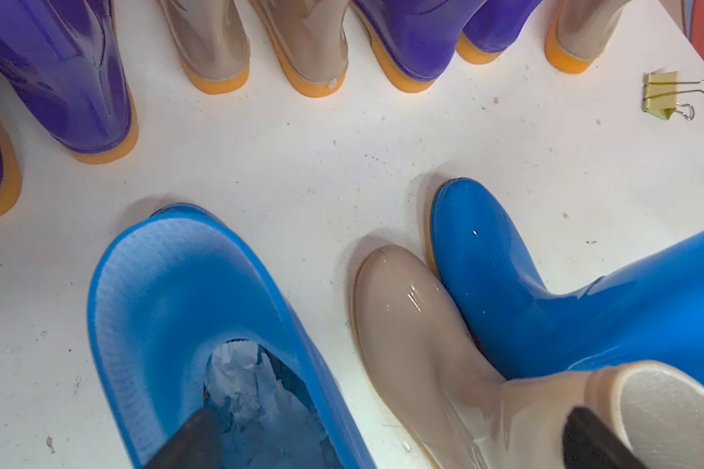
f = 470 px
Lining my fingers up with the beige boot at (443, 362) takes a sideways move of 4 cm to the right.
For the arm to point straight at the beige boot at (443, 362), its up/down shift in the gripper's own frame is 18 cm down.
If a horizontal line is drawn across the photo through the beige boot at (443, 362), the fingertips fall below it.
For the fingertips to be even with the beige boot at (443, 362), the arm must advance 18 cm.
